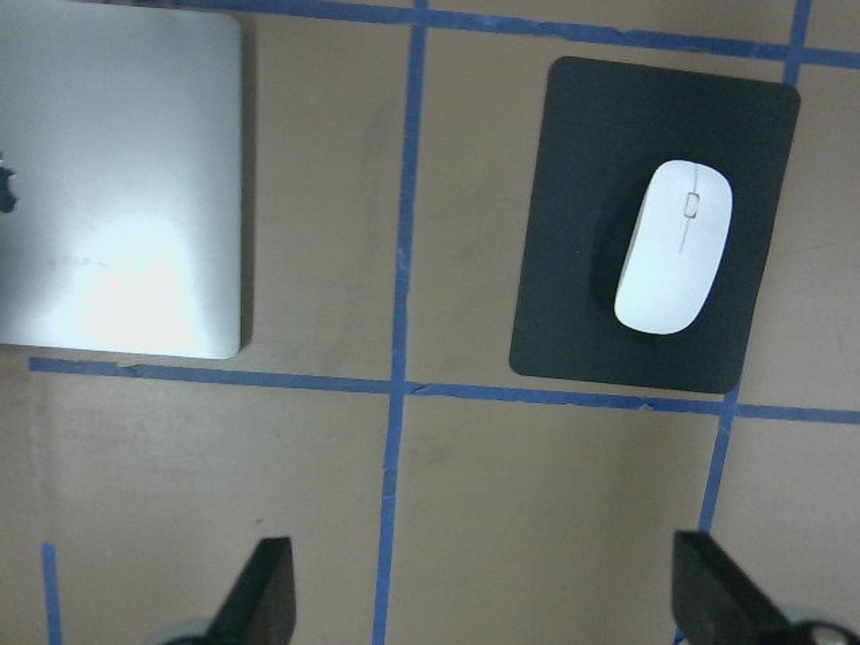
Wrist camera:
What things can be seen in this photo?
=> A white computer mouse on a dark pad, part of a flat silver object, blue lines on a tan surface, and two dark gripper fingers.
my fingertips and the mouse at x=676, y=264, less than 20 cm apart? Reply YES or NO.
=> NO
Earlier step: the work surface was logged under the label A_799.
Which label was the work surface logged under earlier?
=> The work surface was logged under the label A_799.
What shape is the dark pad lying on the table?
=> Rectangle with rounded corners
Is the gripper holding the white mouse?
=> No, it isn't
